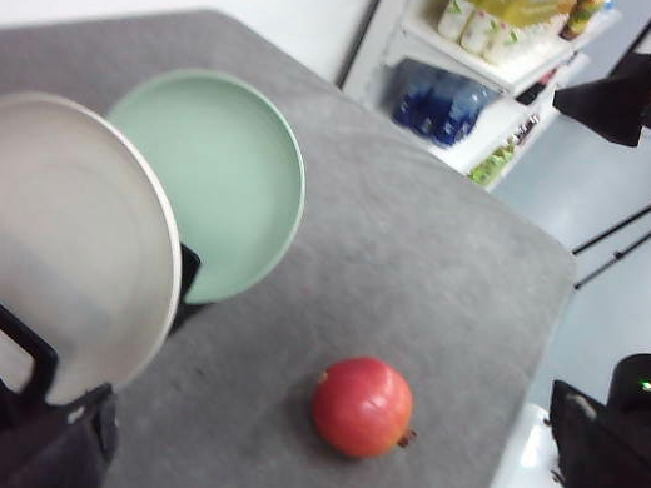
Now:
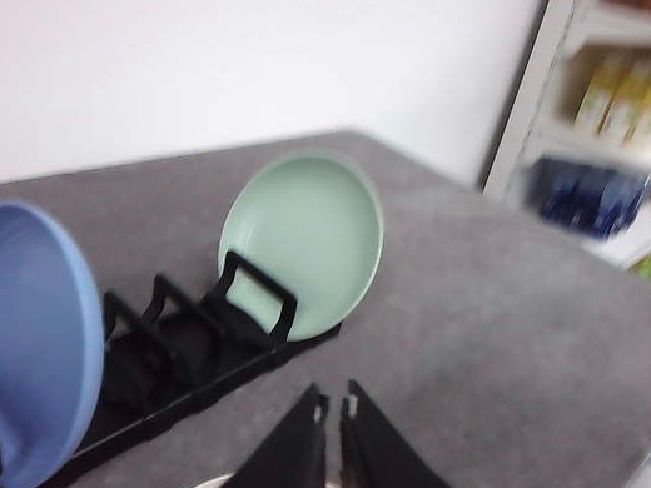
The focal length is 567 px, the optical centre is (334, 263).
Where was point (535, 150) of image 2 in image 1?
[397, 52]
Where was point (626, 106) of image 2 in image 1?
[488, 16]
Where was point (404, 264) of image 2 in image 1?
hidden
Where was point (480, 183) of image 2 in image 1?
[339, 78]
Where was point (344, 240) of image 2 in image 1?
[251, 184]
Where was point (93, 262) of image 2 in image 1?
out of view
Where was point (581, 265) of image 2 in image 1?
[458, 193]
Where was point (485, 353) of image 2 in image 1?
[384, 298]
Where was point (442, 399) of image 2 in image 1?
[351, 356]
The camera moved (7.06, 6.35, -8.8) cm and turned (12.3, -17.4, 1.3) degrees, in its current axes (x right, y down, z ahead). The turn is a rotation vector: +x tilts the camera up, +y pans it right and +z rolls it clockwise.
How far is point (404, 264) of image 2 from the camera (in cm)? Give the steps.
In image 1: hidden, so can't triangulate
Depth by eye ≈ 79.2 cm
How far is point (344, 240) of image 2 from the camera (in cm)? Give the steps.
In image 1: (251, 184)
Lens distortion: small
With the camera's turn undone = (251, 184) rotated by (-12.3, 17.4, -1.3) degrees = (425, 307)
Disparity in x = 425 - 344 = 81 px
Pixels from centre = 425 - 334 = 91 px
Depth = (focal length * move right - pixels from centre * move ahead) / disparity = (567 * 7.06 - 91 * (-8.8)) / 81 = (4003.02 - (-800.8)) / 81 = 4803.82 / 81 = 59.3 cm
